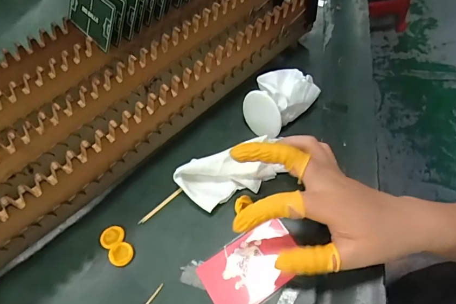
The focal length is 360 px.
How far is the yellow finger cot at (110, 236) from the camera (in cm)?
33.2
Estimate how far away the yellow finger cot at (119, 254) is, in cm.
32.2
